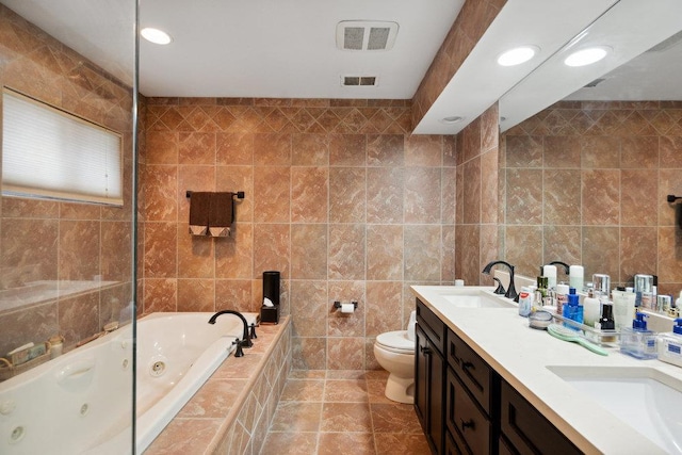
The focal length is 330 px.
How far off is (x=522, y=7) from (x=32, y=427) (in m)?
1.83

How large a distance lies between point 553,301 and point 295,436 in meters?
1.65

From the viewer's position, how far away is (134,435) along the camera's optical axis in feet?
2.40

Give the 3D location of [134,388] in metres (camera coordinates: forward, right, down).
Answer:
(0.73, -0.45, 0.35)

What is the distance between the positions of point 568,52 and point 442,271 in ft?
6.11

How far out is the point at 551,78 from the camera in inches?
62.9

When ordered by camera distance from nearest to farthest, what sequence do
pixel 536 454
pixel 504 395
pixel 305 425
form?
pixel 536 454 → pixel 504 395 → pixel 305 425

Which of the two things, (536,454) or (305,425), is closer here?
(536,454)

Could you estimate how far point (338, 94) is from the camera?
9.22 feet

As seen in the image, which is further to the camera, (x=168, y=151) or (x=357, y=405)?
(x=168, y=151)

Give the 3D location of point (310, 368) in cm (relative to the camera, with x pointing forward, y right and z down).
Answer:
(294, -27, 124)

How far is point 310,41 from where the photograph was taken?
1998 mm

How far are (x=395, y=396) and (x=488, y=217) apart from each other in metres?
1.46

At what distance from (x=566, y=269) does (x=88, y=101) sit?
6.02 ft

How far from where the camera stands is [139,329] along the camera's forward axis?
8.20 feet

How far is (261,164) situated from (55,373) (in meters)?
2.36

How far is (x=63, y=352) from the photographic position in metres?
0.74

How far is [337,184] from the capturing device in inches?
115

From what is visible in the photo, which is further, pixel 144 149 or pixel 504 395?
pixel 144 149

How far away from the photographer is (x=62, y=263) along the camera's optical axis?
71cm

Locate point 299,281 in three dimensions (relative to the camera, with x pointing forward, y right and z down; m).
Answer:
(2.92, -0.36, 0.48)

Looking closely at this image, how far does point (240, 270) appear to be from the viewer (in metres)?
2.92

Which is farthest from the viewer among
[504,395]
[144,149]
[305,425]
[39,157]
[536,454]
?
[144,149]
